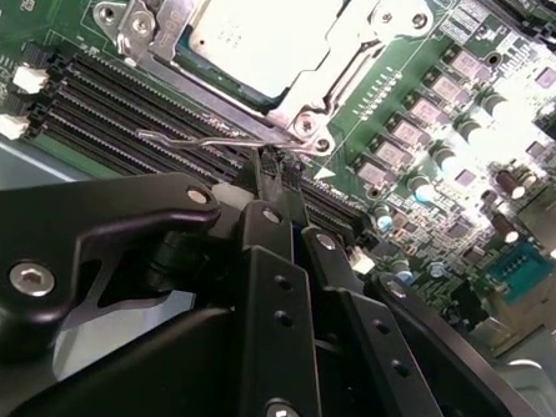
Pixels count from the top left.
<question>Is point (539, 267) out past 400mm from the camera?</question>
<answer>no</answer>
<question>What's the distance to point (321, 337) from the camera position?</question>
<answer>approximately 103mm</answer>
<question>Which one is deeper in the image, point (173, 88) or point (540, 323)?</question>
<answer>point (540, 323)</answer>
